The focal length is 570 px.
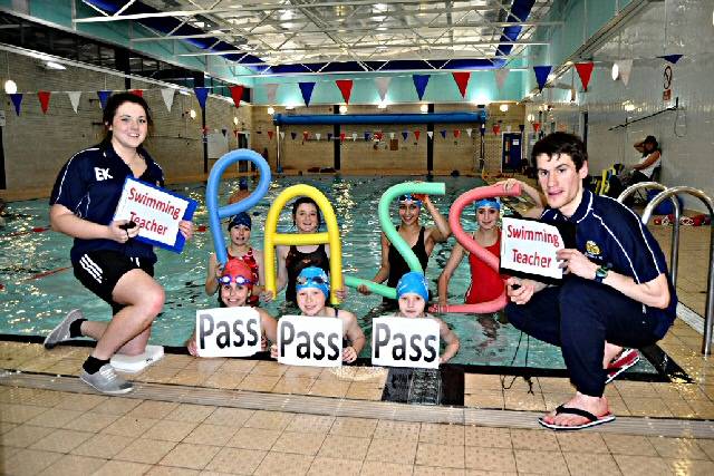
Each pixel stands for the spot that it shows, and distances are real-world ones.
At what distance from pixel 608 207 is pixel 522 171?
2357 cm

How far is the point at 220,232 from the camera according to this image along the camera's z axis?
4133 millimetres

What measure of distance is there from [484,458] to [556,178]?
4.11ft

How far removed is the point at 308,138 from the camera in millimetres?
33562

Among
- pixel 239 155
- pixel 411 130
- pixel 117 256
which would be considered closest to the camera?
pixel 117 256

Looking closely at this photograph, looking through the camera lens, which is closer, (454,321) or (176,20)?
(454,321)

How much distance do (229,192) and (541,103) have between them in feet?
47.4

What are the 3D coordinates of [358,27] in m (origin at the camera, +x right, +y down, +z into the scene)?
(0.07, -8.20, 22.19)

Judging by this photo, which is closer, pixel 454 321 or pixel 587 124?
pixel 454 321

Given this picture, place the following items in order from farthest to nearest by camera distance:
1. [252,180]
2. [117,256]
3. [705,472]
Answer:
[252,180], [117,256], [705,472]

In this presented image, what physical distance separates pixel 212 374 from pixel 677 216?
10.3 ft

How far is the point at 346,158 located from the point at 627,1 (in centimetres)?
2310

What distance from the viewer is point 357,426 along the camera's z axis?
2.62 m

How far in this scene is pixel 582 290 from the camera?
2.55 m

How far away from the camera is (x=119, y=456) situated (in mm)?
2375

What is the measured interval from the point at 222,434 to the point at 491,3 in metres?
19.1

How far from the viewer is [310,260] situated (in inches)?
180

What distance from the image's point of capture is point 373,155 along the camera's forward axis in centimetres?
3369

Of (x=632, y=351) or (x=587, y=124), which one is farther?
(x=587, y=124)

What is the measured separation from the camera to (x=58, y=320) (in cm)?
536

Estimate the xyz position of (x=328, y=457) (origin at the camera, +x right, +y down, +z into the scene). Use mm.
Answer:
(-117, 903, 2344)

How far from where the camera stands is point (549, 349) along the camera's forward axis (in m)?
4.60

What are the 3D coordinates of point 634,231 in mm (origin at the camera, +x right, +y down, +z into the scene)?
(1218, -29, 2506)
